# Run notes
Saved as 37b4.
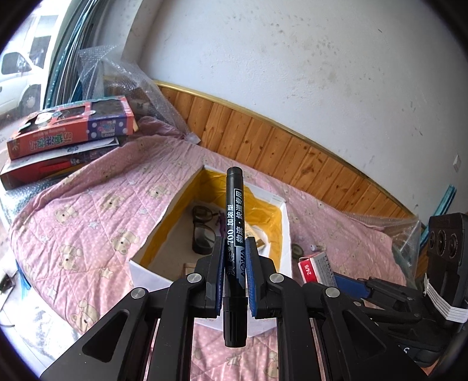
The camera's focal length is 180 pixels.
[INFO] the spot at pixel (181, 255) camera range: 346 millimetres
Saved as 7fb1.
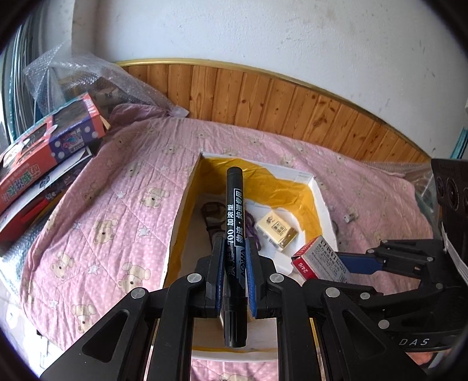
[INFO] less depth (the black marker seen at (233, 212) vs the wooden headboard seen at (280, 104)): The black marker
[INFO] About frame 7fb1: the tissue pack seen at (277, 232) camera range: 339 millimetres
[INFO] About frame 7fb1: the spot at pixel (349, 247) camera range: 367 millimetres
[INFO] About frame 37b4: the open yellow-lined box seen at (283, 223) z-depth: 387 millimetres
